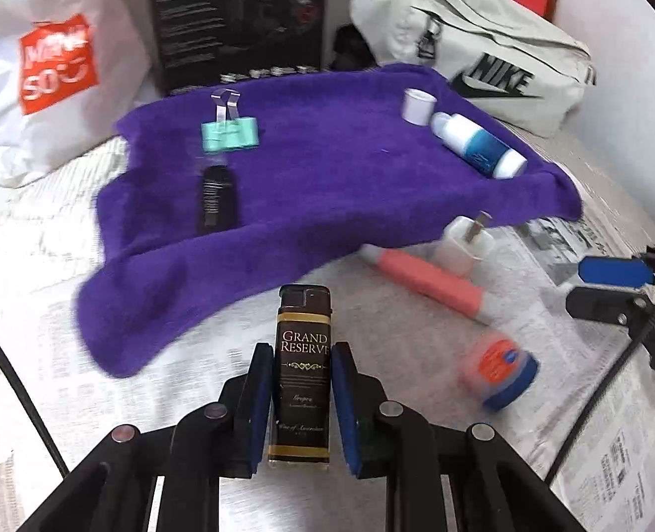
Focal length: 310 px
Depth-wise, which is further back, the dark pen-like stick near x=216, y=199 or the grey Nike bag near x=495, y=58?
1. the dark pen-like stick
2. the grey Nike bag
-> 2
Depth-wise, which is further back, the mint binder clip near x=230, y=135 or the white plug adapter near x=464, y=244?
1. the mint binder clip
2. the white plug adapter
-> 1
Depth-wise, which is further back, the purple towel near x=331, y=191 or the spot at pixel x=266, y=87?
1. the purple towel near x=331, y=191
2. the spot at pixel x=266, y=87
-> 2
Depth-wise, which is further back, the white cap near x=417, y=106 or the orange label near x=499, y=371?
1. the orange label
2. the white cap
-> 2
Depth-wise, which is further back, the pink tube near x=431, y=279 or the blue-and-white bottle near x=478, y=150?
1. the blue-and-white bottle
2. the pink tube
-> 1
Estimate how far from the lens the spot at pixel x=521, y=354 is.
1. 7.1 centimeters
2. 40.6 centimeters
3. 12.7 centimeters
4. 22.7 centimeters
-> 3
